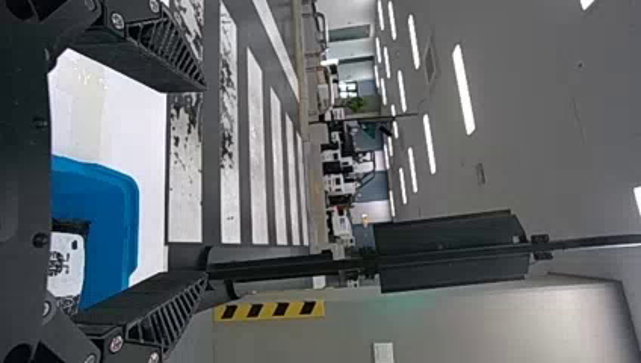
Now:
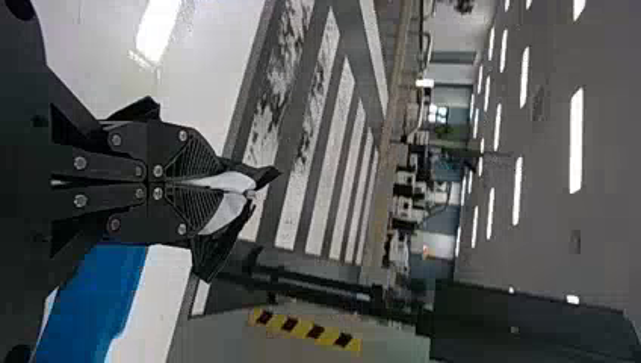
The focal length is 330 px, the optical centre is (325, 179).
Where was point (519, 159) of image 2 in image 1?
[425, 116]
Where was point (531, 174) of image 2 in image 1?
[436, 126]
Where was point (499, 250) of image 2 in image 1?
[426, 199]
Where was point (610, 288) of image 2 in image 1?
[509, 203]
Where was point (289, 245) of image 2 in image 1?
[236, 240]
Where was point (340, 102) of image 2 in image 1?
[252, 93]
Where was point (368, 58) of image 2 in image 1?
[269, 45]
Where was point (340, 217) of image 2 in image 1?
[279, 204]
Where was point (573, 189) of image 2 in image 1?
[470, 130]
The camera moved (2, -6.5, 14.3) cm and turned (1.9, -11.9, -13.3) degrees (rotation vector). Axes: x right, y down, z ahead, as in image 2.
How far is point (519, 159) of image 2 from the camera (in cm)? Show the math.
Same point in image 1: (425, 116)
Lens distortion: small
Without the rotation = (425, 116) rotated by (-1.9, 11.9, 13.3) degrees = (517, 157)
Parallax in x = 517 - 519 = -2 px, too small to triangulate
Estimated depth ~ 623.7 cm
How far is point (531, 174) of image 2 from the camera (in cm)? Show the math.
Same point in image 1: (436, 126)
Lens distortion: small
Without the rotation = (436, 126) rotated by (-1.9, 11.9, 13.3) degrees = (527, 170)
Parallax in x = 527 - 531 = -4 px, too small to triangulate
Estimated depth ~ 548.8 cm
